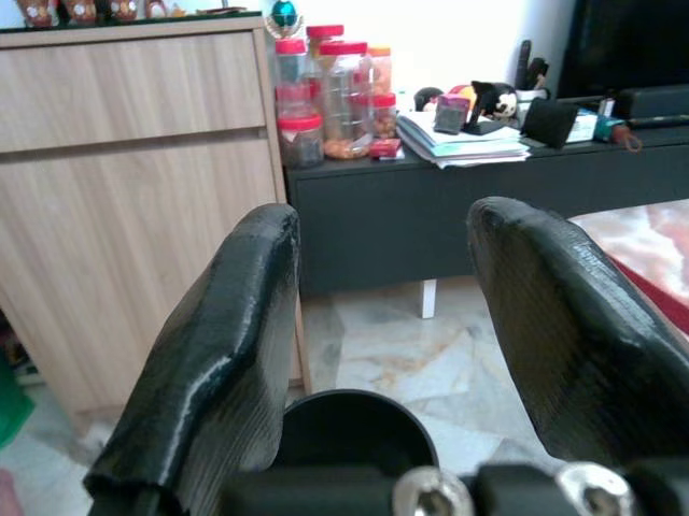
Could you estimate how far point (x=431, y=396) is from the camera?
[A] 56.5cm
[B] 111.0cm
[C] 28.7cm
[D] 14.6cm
B
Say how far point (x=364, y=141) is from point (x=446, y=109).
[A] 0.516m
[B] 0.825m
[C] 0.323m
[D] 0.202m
D
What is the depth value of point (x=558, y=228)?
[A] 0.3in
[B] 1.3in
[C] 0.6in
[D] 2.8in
D
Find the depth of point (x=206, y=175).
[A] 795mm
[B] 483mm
A
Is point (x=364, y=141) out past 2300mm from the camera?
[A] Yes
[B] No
B
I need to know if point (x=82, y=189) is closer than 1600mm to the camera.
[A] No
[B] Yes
B
